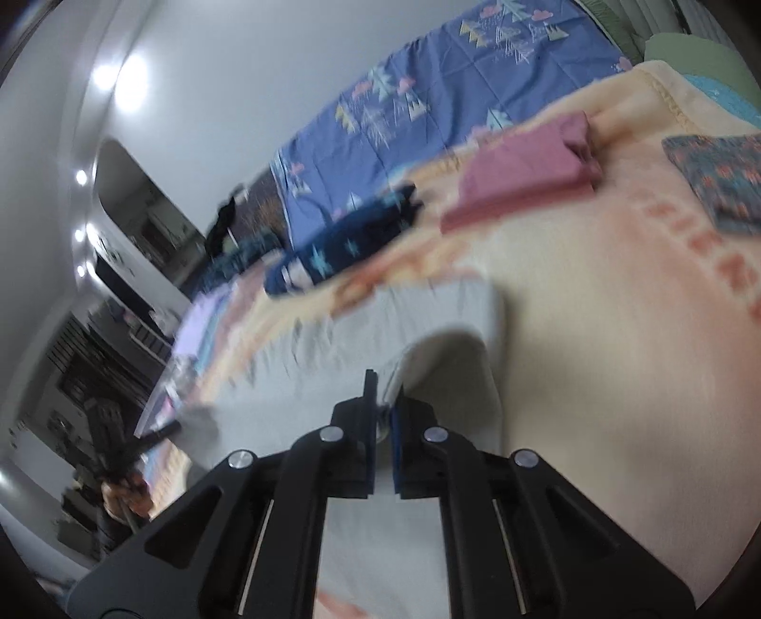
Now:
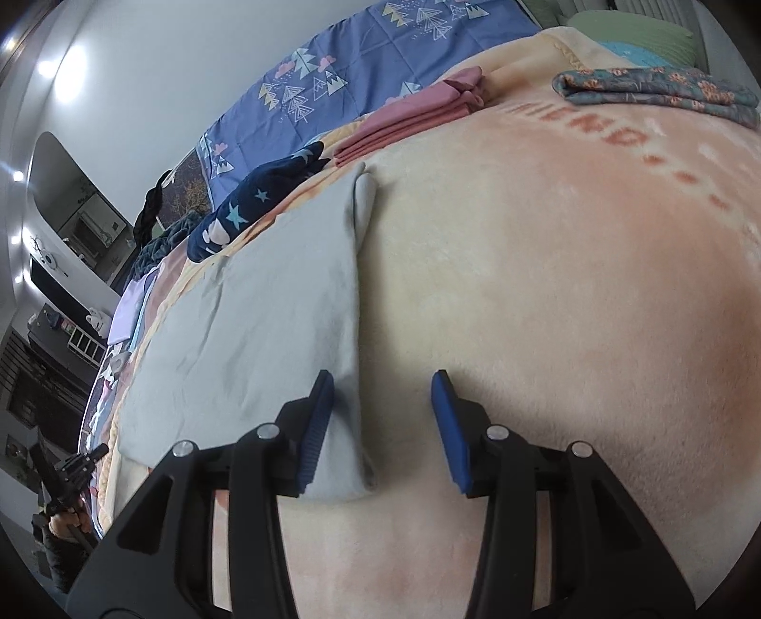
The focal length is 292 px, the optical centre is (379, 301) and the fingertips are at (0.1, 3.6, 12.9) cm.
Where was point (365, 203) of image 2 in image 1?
[499, 333]
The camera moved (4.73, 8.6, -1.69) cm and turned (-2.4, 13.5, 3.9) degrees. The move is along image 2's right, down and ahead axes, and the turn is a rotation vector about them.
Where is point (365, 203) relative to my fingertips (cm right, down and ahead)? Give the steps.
In image 1: (499, 333)
Lens distortion: small
Without the rotation = (499, 333) rotated by (2.4, -13.5, -3.9) degrees = (426, 314)
Disparity in y = 314 − 203 = 111 px
Pixels from centre = 314 − 301 = 13 px
Depth = (focal length × move down − pixels from centre × move ahead) ÷ disparity = (292 × 8.6 − 13 × (-1.69)) ÷ 111 = (2511.2 − (-21.97)) ÷ 111 = 2533.17 ÷ 111 = 22.8 cm
Right of the camera ≈ -1.2 cm
Down from the camera ≈ -8.0 cm
Offset = (right, down, depth) − fingertips = (-1.2, -8.0, 22.8) − (0.1, 3.6, 12.9) = (-1.3, -11.6, 9.9) cm
Between the fingers? no
